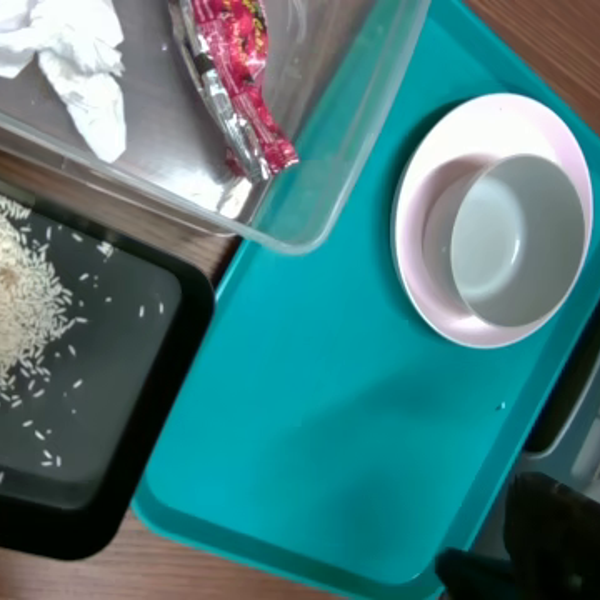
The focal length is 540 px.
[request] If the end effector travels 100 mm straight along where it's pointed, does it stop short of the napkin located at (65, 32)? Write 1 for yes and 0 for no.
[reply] 1
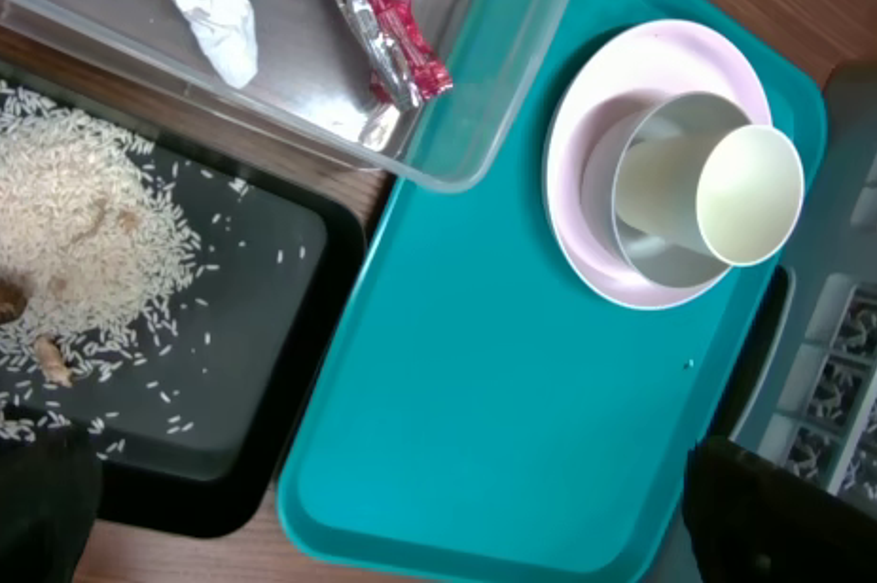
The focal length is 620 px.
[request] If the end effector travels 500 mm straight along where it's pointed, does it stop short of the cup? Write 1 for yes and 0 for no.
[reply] 0
